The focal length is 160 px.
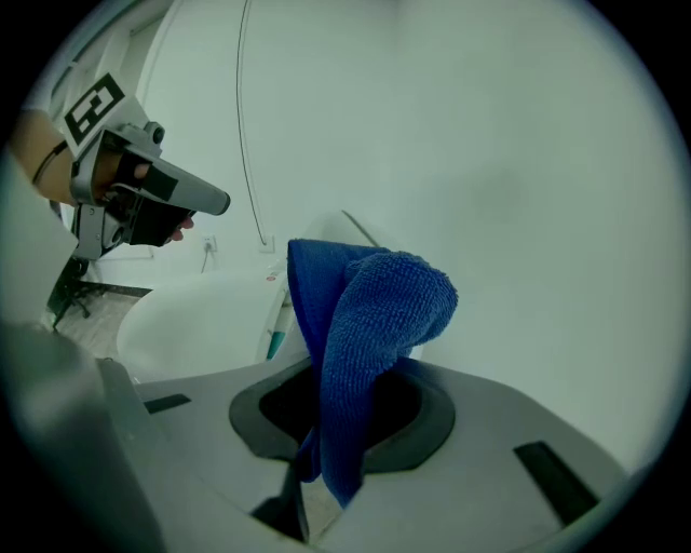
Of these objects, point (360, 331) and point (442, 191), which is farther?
point (442, 191)

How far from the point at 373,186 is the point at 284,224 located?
19.07 inches

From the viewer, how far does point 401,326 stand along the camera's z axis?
0.245 feet

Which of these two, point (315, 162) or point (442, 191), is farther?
point (315, 162)

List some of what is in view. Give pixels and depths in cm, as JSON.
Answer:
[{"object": "blue cloth", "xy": [361, 346], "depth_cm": 7.1}]

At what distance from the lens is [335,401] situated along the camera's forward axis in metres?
0.068

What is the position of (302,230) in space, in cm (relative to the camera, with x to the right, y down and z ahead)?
(-21.7, -22.7, 80.5)

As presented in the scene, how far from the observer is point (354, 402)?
0.066 meters

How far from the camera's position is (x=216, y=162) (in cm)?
57.7

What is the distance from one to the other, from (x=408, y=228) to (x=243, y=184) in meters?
0.793

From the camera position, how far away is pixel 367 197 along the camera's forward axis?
30.61 inches

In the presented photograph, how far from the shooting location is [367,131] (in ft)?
2.060

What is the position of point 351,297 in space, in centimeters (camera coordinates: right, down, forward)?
(0.3, 1.2, 8.4)

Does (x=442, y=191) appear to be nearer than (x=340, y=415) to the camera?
No

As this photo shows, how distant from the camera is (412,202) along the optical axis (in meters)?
0.590

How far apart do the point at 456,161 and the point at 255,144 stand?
0.825 metres

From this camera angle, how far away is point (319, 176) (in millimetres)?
702

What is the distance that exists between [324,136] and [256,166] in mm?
347
